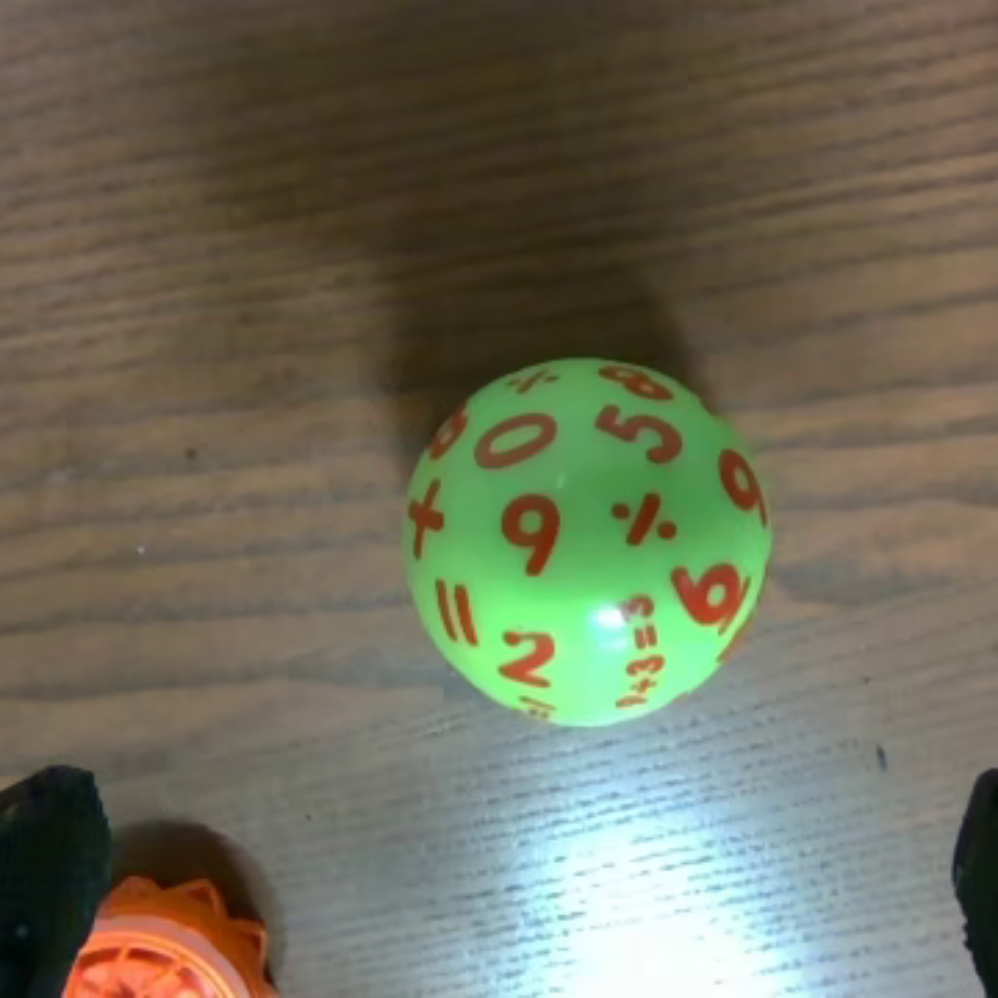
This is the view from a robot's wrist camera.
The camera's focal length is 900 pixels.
Operator: If you trim the photo inward from its right edge, which gets cut off first, the green numbered ball or the orange toy?
Robot: the green numbered ball
Operator: After a quarter turn clockwise, is the orange toy above or below the green numbered ball?
Robot: above
